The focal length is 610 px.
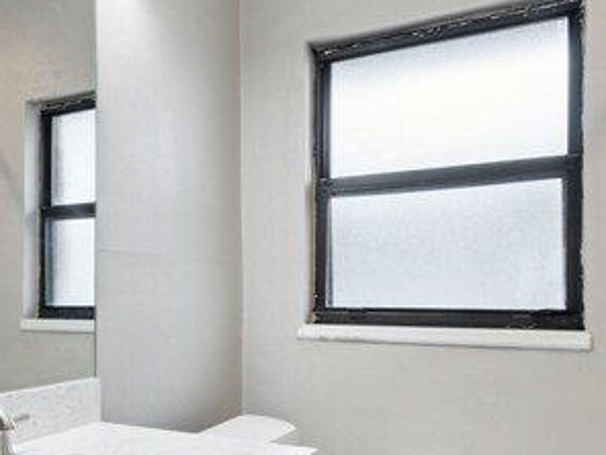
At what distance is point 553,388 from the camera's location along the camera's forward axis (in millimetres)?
1756

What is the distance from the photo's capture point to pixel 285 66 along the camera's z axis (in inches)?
85.7

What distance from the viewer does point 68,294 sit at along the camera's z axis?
138 centimetres

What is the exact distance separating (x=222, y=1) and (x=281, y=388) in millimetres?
1341

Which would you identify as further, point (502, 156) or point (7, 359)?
point (502, 156)

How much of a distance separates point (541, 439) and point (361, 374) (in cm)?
53

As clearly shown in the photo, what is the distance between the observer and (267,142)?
85.2 inches

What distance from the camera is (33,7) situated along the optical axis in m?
1.37

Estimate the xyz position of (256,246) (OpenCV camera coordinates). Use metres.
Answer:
(-0.17, 0.07, 2.14)

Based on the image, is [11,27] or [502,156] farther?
[502,156]

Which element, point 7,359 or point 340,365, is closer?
point 7,359

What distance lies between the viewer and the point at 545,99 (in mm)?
1955

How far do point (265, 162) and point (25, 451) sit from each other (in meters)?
1.31

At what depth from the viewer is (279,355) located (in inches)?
81.2

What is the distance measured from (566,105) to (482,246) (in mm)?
455

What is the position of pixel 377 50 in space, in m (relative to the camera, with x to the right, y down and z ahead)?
(0.23, -0.57, 2.14)

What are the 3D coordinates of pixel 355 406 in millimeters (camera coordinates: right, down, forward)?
(162, 582, 1941)

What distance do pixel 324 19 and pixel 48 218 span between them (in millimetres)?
1216

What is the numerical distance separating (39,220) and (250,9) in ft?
4.12

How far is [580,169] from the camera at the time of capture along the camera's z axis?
6.11 ft

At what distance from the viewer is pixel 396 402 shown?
190 centimetres
